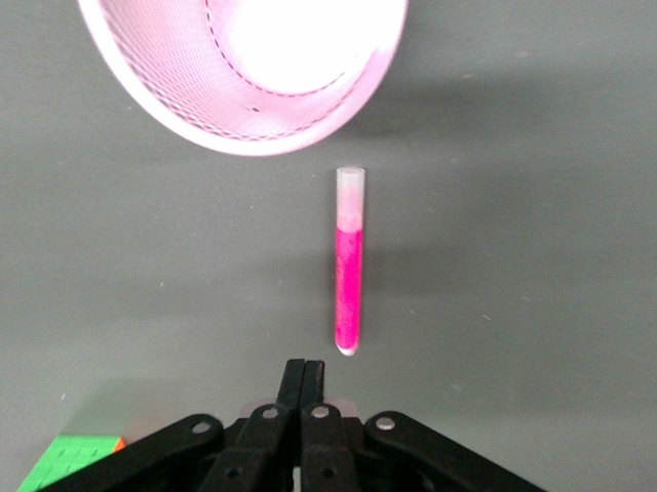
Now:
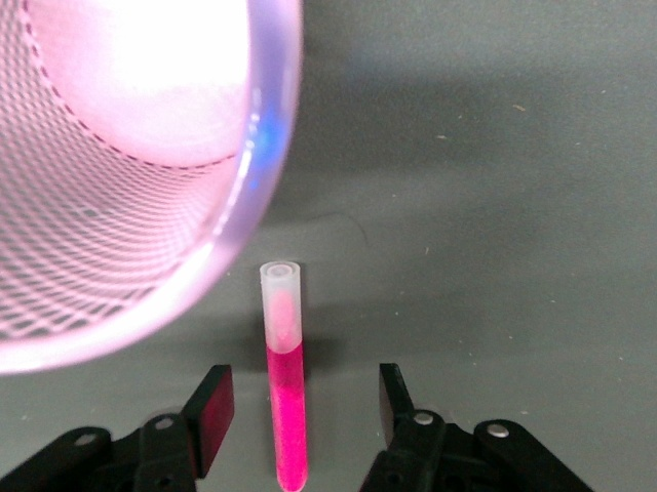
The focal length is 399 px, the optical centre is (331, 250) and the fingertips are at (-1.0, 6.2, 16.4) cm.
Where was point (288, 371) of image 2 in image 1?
[351, 247]
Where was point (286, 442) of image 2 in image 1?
[345, 305]
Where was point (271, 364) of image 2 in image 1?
[339, 241]
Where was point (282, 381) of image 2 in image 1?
[346, 255]
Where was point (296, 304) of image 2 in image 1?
[360, 196]
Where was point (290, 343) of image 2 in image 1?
[354, 224]
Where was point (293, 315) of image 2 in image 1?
[358, 204]
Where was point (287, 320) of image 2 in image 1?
[354, 207]
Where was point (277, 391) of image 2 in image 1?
[342, 263]
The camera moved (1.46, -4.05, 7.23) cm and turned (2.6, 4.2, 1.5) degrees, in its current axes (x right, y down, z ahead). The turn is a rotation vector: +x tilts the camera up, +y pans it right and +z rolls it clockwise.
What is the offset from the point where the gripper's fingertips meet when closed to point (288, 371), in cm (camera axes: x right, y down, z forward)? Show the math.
Match in image 1: (351, 247)
Lens distortion: small
Without the rotation = (351, 247) rotated by (-2.6, -4.2, -1.5) degrees = (322, 265)
Disparity in y = 265 - 371 = -106 px
Pixels from centre = 265 - 250 = 15 px
Depth = (focal length * move down - pixels from centre * move ahead) / disparity = (399 * (-4.05) - 15 * 7.23) / (-106) = (-1615.95 - 108.45) / (-106) = -1724.4 / (-106) = 16.3 cm
Right of the camera = (x - centre x) * depth / focal length = (288 - 331) * 16.3 / 399 = -1.8 cm
Down from the camera = (y - centre y) * depth / focal length = (371 - 250) * 16.3 / 399 = 4.9 cm
Offset = (right, down, depth) - fingertips = (-1.8, 4.9, 16.3) - (-1.0, 6.2, 16.4) = (-0.8, -1.3, -0.1) cm
Would closing now pinch that exact spot? maybe
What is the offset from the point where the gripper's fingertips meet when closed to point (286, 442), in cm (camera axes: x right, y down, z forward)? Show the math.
Match in image 1: (345, 305)
Lens distortion: small
Without the rotation = (345, 305) rotated by (-2.6, -4.2, -1.5) degrees = (317, 324)
Disparity in y = 324 - 442 = -118 px
Pixels from centre = 324 - 250 = 74 px
Depth = (focal length * move down - pixels from centre * move ahead) / disparity = (399 * (-4.05) - 74 * 7.23) / (-118) = (-1615.95 - 535.02) / (-118) = -2150.97 / (-118) = 18.2 cm
Right of the camera = (x - centre x) * depth / focal length = (286 - 331) * 18.2 / 399 = -2.1 cm
Down from the camera = (y - centre y) * depth / focal length = (442 - 250) * 18.2 / 399 = 8.8 cm
Offset = (right, down, depth) - fingertips = (-2.1, 8.8, 18.2) - (-1.0, 6.2, 16.4) = (-1.1, 2.6, 1.8) cm
Would closing now pinch that exact spot? no
